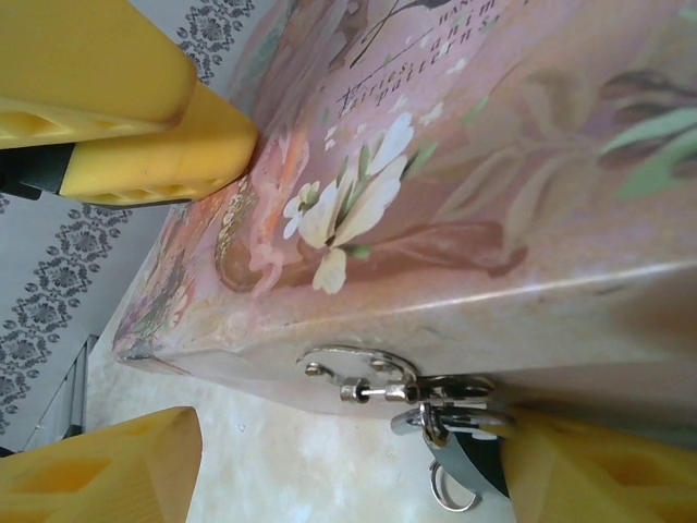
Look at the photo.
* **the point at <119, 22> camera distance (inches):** 3.0
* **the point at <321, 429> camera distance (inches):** 7.0
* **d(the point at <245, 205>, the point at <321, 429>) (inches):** 4.3
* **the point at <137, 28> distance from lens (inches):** 3.1
